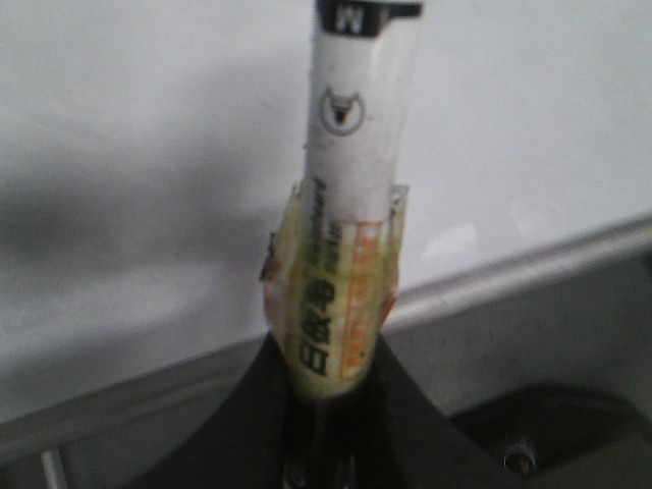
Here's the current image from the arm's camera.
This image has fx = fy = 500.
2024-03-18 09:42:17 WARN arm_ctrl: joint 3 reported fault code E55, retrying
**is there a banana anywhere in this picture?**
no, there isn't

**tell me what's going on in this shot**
a white, pen-like cylinder with a yellow label wrapped around it stands out in the middle, with dark gripper-like parts at its lower end. behind it is a pale, blurry surface with a straight edge running diagonally, and a darker area below. there's also a blurry black object in the bottom right corner.

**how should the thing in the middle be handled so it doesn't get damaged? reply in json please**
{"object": "white cylinder with a yellow label", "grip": "gentle but firm, around the body", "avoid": "tearing or peeling the loose label", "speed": "slow"}

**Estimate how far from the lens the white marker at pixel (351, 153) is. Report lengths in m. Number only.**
0.076

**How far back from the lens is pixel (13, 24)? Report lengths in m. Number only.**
0.110

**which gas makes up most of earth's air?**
nitrogen

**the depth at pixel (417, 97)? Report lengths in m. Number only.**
0.148

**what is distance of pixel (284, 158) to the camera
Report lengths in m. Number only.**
0.148

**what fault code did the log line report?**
E55

